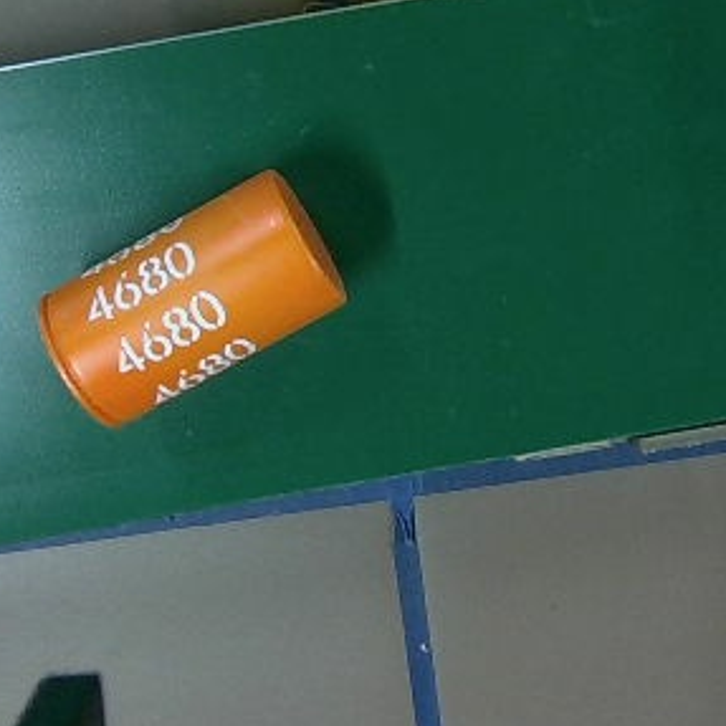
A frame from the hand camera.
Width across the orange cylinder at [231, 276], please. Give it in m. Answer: 0.048 m
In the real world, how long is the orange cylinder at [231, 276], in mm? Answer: 87 mm
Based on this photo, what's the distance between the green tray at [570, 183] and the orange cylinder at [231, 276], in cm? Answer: 11.1 cm
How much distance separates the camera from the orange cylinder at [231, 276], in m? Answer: 0.344 m
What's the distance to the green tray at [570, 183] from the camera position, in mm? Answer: 371 mm
